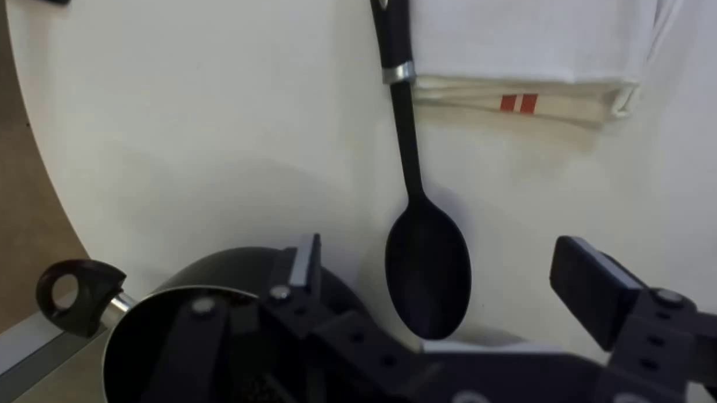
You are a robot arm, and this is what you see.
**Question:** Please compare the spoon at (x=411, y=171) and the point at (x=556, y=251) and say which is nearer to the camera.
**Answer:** the point at (x=556, y=251)

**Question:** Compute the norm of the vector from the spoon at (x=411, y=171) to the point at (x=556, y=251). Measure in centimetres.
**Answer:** The distance is about 19.5 centimetres.

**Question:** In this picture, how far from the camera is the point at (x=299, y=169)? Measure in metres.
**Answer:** Around 0.380 metres.

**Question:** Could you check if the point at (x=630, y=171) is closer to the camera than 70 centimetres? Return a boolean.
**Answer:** True

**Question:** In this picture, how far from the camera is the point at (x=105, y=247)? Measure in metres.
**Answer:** The depth is 0.456 metres.

